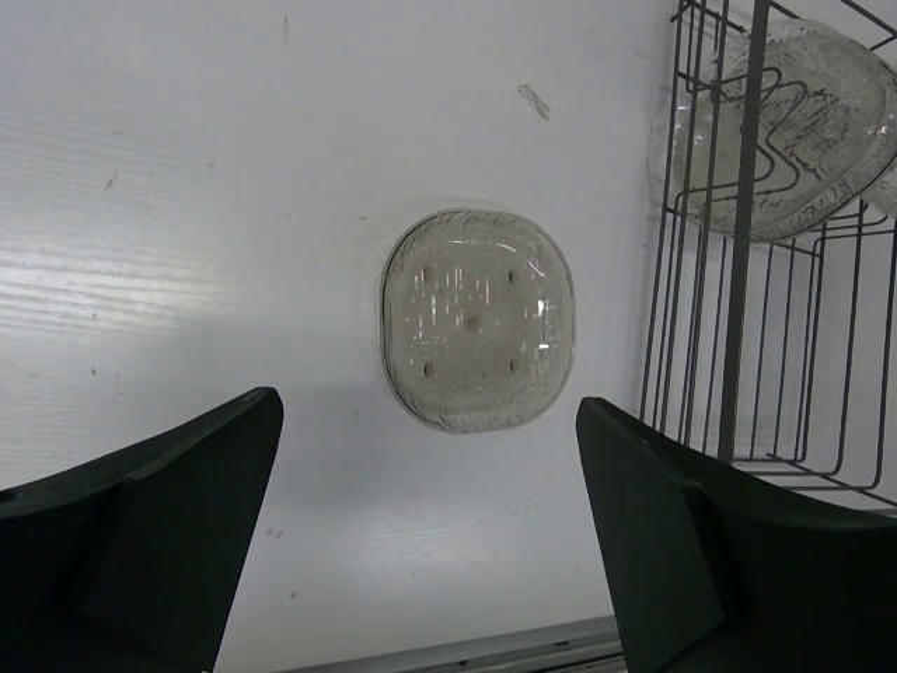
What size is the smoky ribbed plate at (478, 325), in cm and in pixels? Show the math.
Actual span ≈ 14.9 cm
Edges: (477, 211), (477, 431)
Span in pixels = 431 - 211 = 220 px
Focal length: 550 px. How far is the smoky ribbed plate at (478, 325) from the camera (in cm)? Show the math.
Depth = focal length × actual span / span in pixels = 550 × 14.9 / 220 = 37.2 cm
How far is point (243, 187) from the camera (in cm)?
30.7
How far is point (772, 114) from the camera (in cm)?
39.3
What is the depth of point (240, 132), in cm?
30.6
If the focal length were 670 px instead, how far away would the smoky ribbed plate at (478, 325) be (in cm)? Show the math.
Depth = focal length × actual span / span in pixels = 670 × 14.9 / 220 = 45.4 cm
